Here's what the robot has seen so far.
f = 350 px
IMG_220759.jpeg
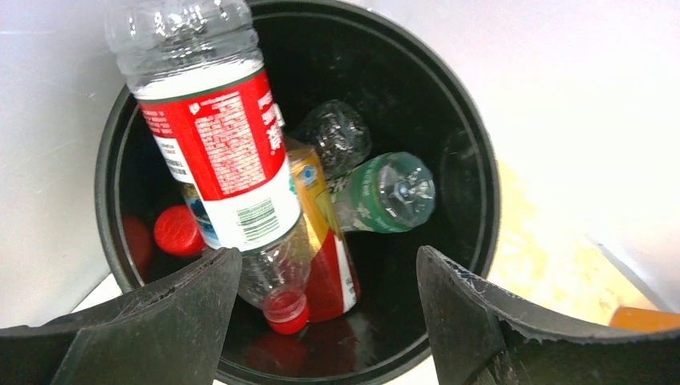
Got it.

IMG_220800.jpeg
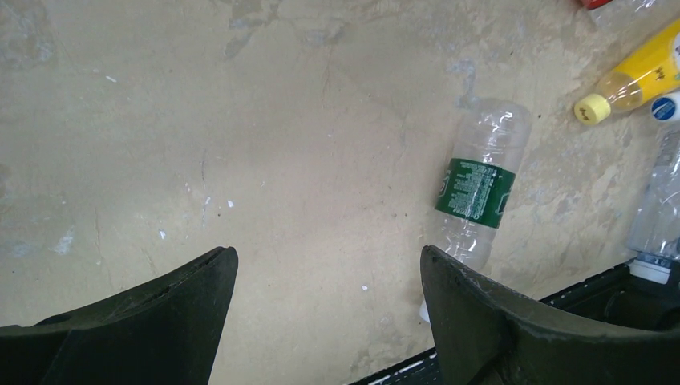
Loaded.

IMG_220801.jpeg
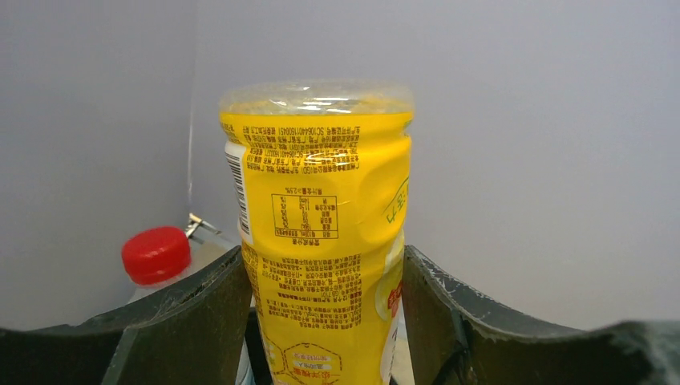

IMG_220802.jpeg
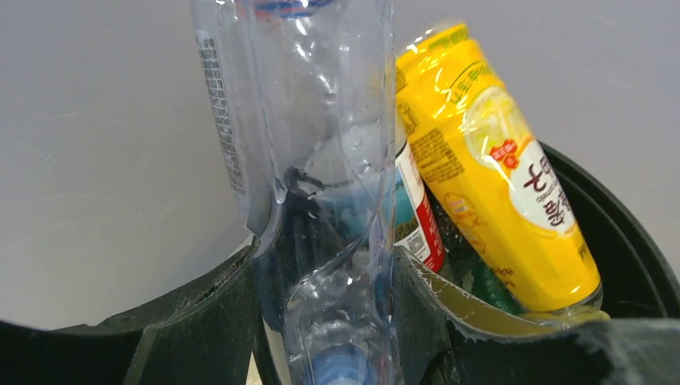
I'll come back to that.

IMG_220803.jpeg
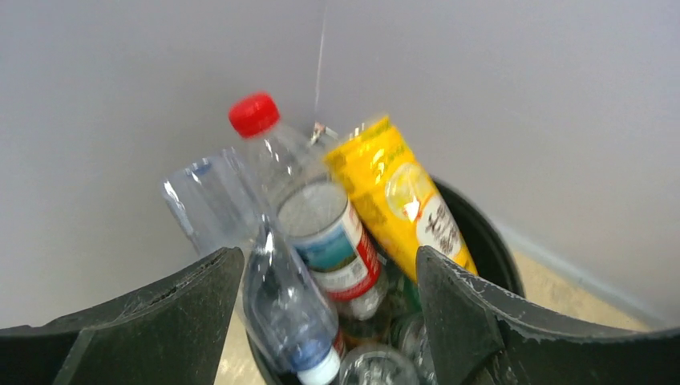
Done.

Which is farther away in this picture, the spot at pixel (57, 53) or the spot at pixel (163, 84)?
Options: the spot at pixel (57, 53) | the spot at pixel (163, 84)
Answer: the spot at pixel (163, 84)
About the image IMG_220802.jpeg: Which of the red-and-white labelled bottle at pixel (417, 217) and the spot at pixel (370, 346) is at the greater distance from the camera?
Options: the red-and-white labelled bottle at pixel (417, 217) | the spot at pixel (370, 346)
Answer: the red-and-white labelled bottle at pixel (417, 217)
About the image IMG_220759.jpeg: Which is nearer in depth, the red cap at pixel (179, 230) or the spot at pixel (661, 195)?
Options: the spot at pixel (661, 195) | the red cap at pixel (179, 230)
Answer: the red cap at pixel (179, 230)
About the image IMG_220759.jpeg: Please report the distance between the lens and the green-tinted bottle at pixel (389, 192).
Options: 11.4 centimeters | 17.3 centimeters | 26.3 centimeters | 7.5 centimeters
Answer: 26.3 centimeters
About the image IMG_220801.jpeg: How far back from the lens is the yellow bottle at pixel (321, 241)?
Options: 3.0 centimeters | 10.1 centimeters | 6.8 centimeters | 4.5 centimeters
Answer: 10.1 centimeters
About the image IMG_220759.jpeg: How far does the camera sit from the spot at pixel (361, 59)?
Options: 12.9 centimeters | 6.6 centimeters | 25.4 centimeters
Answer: 25.4 centimeters
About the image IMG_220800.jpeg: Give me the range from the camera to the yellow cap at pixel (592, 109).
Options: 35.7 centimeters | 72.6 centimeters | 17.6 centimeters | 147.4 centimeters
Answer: 35.7 centimeters
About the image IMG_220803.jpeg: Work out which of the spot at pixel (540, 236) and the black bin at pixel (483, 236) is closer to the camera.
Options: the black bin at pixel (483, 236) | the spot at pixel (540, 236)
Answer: the black bin at pixel (483, 236)
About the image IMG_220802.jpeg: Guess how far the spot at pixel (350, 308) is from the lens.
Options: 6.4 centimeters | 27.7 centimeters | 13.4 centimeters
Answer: 13.4 centimeters
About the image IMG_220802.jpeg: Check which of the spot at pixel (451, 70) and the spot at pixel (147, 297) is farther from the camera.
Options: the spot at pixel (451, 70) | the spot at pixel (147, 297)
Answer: the spot at pixel (147, 297)
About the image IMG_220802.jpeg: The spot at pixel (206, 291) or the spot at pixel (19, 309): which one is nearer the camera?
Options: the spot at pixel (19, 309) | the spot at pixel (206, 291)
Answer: the spot at pixel (206, 291)
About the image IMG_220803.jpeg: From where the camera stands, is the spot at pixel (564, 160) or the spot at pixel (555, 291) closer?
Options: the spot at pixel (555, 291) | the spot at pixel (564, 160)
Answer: the spot at pixel (564, 160)
